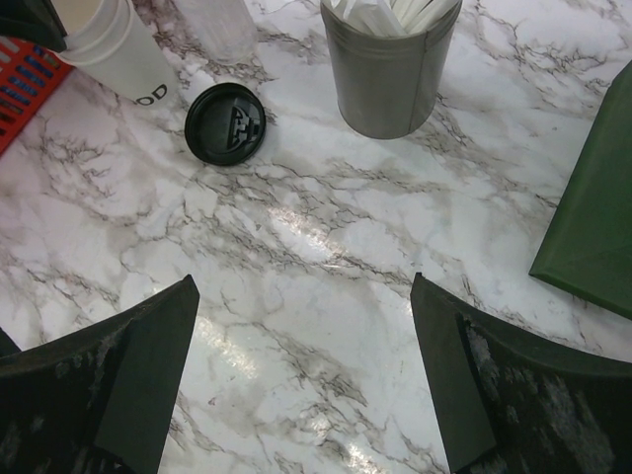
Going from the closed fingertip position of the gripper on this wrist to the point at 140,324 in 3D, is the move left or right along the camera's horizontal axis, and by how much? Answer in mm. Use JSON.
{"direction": "left", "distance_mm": 42}

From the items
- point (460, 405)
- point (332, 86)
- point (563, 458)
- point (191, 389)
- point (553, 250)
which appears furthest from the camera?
point (332, 86)

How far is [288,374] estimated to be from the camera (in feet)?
1.257

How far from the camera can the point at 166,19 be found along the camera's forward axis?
0.487 meters

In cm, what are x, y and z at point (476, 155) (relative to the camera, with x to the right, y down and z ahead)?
(16.2, -8.6, 39.6)

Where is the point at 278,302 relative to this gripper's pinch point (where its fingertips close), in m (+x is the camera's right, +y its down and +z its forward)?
(-0.035, 0.045, 0.249)

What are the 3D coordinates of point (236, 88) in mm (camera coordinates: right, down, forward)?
(-90, -166, 425)

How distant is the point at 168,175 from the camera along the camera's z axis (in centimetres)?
44.5

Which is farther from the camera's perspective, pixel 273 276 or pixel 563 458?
pixel 273 276

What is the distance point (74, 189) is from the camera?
0.461m

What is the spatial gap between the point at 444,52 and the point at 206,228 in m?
0.288

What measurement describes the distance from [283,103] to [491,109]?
22.4 centimetres

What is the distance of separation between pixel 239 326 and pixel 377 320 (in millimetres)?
141

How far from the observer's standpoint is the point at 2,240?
46.3 cm

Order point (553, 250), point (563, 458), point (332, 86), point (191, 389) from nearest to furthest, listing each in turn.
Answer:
point (563, 458), point (553, 250), point (191, 389), point (332, 86)

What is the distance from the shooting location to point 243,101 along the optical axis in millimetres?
434

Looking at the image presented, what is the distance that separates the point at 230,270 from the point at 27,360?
0.337 metres

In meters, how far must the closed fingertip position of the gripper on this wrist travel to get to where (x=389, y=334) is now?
0.250

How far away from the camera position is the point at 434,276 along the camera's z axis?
38.0cm

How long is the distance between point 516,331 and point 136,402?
98mm

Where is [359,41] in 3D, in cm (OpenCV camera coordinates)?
(2.9, -14.0, 27.3)

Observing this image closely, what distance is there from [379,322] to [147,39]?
364 mm

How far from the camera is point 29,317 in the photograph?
1.438 ft

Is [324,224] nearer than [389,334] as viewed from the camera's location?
No

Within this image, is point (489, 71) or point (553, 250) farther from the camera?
point (489, 71)

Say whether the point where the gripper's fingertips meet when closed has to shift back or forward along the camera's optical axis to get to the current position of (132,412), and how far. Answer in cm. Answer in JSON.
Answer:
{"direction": "back", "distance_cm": 5.1}

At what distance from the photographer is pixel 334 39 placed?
11.64 inches
